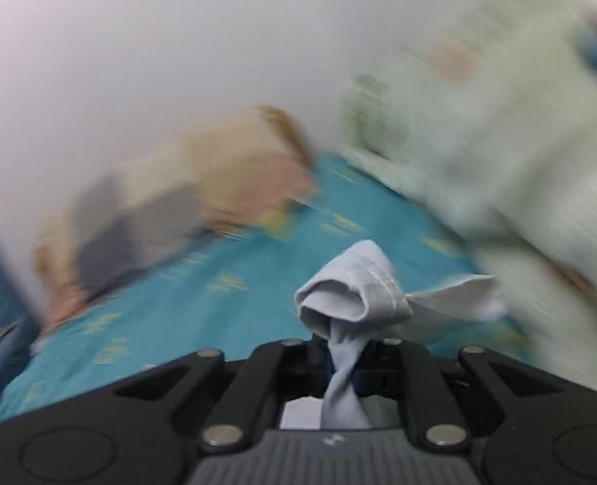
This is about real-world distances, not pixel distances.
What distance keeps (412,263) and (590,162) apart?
0.932ft

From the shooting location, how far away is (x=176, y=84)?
1021 millimetres

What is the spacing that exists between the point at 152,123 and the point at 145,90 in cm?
10.3

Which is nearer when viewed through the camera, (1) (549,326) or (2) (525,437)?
(2) (525,437)

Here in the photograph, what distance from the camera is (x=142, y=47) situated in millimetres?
956

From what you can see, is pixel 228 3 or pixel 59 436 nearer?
pixel 59 436

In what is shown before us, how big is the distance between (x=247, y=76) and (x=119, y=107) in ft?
1.310

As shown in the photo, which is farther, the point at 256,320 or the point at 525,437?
the point at 256,320

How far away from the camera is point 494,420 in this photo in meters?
0.061

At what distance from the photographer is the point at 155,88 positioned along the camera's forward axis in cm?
100.8

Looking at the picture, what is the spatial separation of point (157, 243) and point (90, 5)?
791 mm

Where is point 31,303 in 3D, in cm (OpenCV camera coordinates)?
(-94.9, 21.7, 109.3)

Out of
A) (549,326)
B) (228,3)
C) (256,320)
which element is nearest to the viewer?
(549,326)

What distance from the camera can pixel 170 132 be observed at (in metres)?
1.065

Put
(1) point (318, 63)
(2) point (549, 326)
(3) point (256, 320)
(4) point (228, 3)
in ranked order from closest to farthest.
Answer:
(2) point (549, 326) < (3) point (256, 320) < (4) point (228, 3) < (1) point (318, 63)

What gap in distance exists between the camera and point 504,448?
0.156 feet

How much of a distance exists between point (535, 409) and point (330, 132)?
1.157m

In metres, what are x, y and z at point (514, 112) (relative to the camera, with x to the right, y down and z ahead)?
(0.195, -0.119, 0.294)

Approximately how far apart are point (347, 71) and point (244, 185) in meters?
0.614

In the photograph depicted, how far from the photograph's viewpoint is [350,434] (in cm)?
5.8

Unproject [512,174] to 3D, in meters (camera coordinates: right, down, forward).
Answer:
(0.188, -0.061, 0.296)

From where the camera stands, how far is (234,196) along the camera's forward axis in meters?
0.777

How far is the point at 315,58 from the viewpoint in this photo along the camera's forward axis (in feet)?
3.574
